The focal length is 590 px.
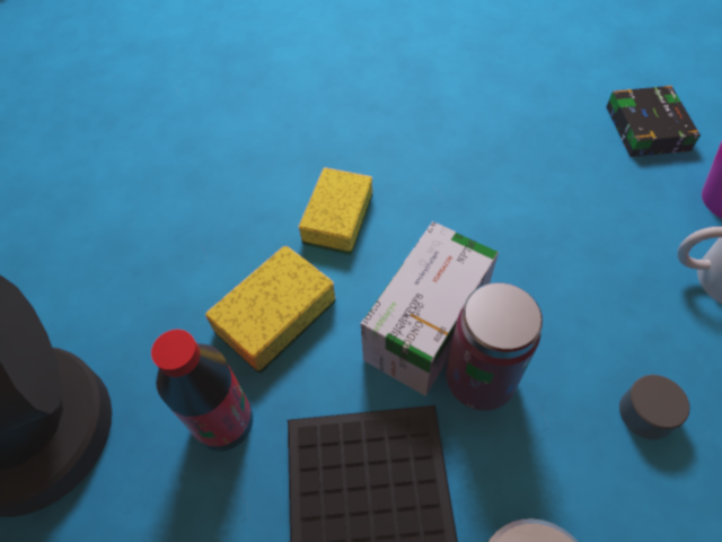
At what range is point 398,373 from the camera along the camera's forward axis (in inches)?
20.67

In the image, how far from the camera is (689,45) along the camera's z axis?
30.90 inches

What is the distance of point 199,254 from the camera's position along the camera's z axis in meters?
0.62

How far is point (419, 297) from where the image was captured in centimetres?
50.1

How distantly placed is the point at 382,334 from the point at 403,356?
0.03 metres

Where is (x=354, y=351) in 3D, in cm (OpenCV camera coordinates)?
(-0.6, 7.7, 55.7)

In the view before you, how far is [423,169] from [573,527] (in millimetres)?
398

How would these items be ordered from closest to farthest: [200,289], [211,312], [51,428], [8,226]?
[51,428], [211,312], [200,289], [8,226]

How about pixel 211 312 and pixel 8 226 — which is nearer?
pixel 211 312

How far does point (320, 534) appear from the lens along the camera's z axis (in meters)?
0.46

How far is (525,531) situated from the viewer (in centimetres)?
43.5

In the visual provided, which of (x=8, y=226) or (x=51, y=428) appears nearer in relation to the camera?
(x=51, y=428)

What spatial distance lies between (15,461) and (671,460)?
1.762 ft

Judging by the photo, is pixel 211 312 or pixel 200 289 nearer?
pixel 211 312

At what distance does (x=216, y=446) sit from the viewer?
499mm

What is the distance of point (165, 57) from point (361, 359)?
0.53 metres

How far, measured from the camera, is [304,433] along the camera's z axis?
1.638ft

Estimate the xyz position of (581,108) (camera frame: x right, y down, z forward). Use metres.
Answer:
(0.273, -0.200, 0.726)

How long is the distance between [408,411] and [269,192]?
0.30m

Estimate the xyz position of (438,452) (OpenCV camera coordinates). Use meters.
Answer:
(0.065, 0.151, 0.490)

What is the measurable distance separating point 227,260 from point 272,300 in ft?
0.33

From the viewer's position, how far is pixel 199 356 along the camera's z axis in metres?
0.41

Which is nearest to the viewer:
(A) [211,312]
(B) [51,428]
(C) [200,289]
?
(B) [51,428]
